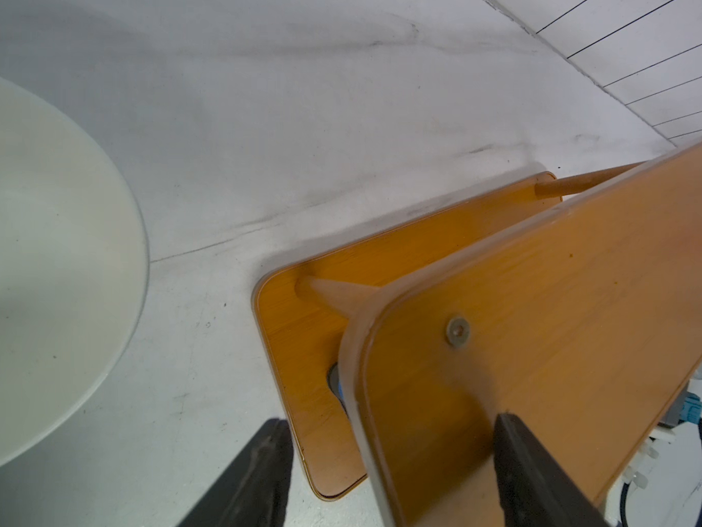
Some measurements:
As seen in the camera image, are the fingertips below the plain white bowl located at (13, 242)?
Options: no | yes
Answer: yes
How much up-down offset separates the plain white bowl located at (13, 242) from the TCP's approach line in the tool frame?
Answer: up by 18 millimetres
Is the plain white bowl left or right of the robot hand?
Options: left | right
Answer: left
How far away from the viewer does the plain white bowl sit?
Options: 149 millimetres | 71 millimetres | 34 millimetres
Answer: 149 millimetres
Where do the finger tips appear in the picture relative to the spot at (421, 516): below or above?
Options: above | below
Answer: above
